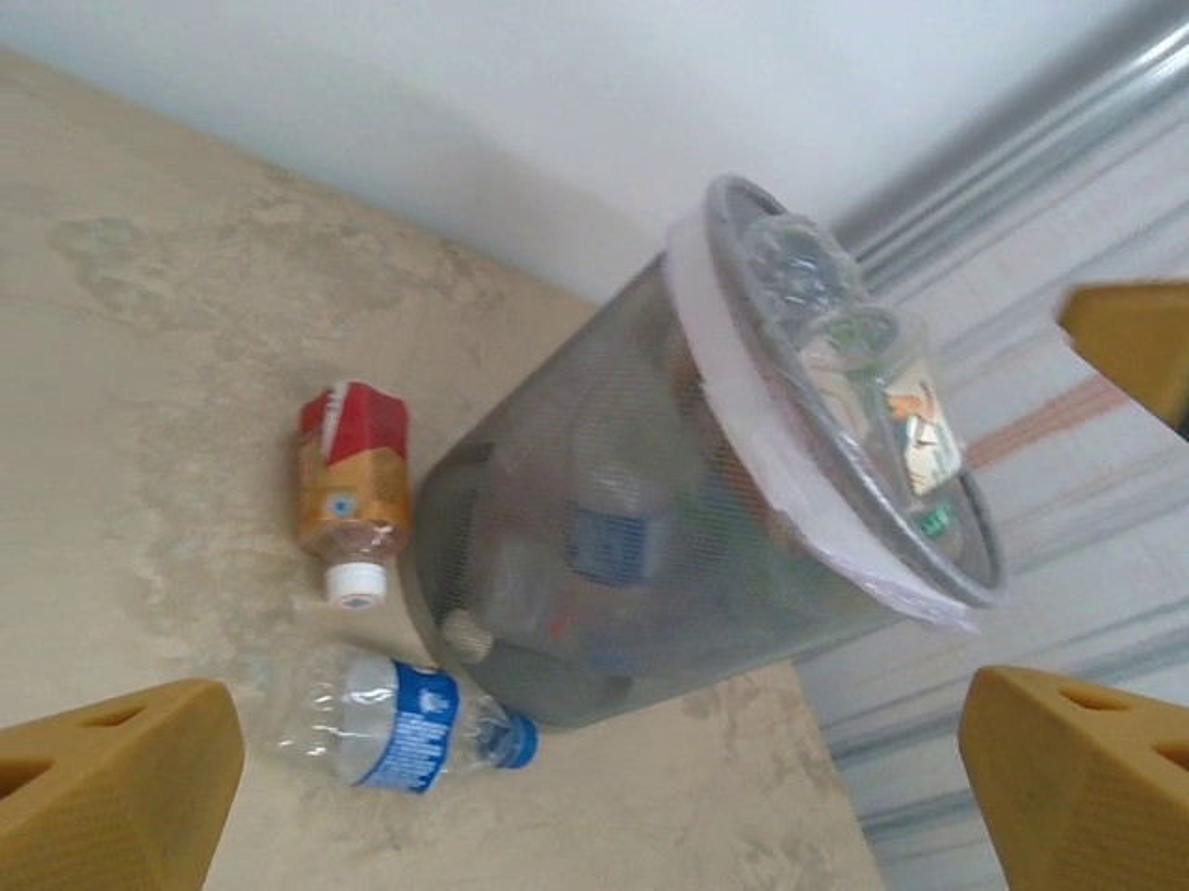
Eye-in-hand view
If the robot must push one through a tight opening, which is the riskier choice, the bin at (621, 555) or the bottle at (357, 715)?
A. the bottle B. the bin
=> B
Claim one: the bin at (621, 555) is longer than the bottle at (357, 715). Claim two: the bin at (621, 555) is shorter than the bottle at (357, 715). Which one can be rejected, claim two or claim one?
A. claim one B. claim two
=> B
